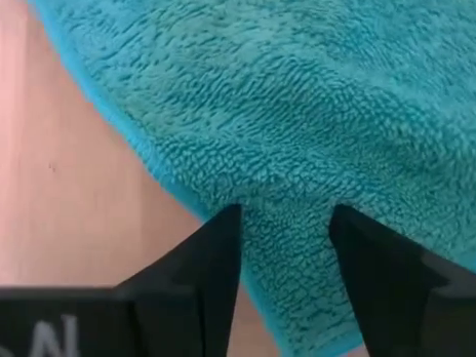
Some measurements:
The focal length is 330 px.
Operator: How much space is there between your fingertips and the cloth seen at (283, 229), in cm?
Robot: Around 0.2 centimeters, I'd say.
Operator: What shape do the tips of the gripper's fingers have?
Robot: The tips of the gripper's fingers are narrow and tapered, with rounded ends.
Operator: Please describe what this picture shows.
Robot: The picture shows a fluffy turquoise cloth lying on a light brown surface, with the dark fingers of a gripper at the bottom of the view.
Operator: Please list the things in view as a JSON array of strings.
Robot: ["turquoise cloth", "light brown surface", "dark gripper fingers"]
